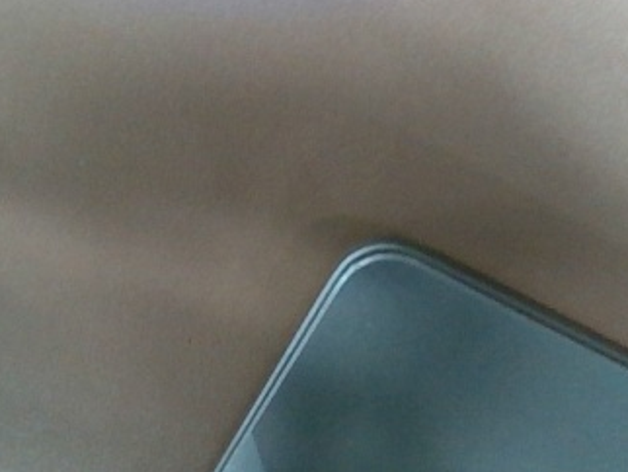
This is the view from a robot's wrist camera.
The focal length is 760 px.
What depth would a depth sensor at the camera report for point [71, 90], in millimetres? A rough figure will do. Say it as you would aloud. one hundred twenty-four millimetres
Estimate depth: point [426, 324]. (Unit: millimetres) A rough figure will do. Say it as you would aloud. one hundred thirty-eight millimetres
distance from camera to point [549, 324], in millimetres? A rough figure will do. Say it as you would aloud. one hundred forty-one millimetres
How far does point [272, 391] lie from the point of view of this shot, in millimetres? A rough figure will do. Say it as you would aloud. one hundred forty-three millimetres
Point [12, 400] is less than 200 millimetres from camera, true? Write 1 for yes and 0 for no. 1
